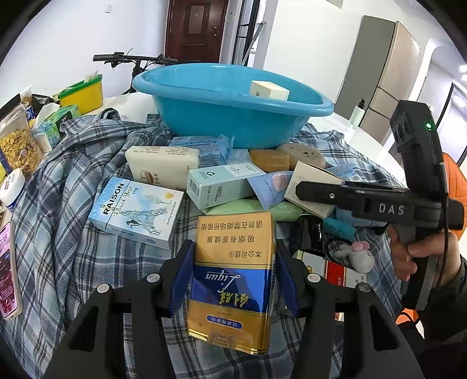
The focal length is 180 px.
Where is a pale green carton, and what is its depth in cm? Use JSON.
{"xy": [223, 183], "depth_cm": 16.1}
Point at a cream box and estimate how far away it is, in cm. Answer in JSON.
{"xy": [268, 89], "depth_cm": 28.6}
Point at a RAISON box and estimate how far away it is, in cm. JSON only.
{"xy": [137, 212], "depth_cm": 15.0}
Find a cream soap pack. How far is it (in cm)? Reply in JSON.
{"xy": [162, 167], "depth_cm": 16.5}
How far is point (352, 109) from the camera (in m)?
1.410
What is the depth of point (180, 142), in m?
0.205
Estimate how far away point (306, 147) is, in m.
0.279
